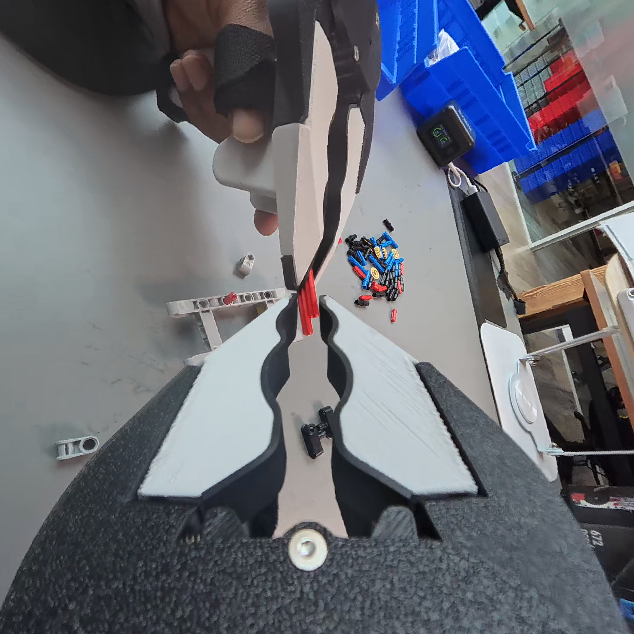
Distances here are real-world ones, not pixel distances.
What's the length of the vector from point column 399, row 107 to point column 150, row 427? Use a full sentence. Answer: Point column 150, row 427 lies at a distance from point column 399, row 107 of about 0.610 m.
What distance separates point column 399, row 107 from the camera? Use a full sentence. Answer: In camera coordinates, point column 399, row 107 has a depth of 0.546 m.
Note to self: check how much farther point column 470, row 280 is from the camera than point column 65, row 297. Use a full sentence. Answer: The distance from the camera to point column 470, row 280 minus the distance to point column 65, row 297 comes out to 0.357 m.
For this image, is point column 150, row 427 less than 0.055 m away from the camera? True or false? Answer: False
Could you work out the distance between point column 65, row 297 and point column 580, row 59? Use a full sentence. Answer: Going straight from point column 65, row 297 to point column 580, row 59 covers 5.743 m.
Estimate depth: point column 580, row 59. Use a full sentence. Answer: Along the camera's viewing axis, point column 580, row 59 is 4.032 m out.
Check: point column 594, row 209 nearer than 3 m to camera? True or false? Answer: False
